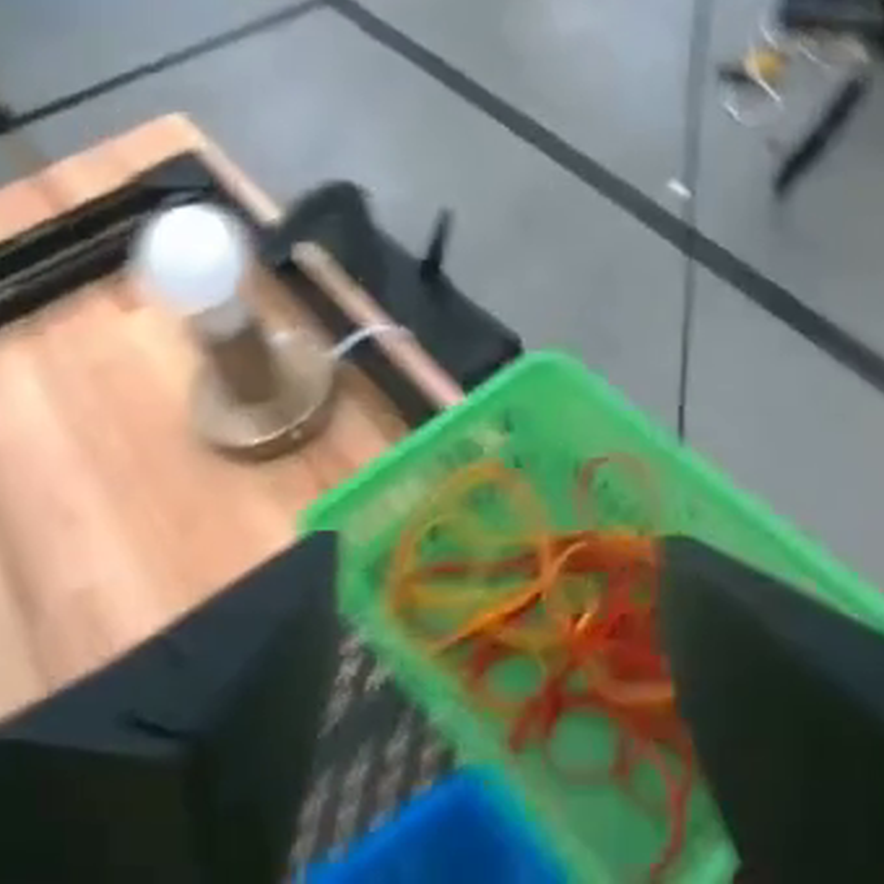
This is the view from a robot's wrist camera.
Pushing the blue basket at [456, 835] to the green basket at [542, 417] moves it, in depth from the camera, farther
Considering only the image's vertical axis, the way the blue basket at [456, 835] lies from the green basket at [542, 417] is down.
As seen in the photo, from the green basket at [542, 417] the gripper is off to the left.
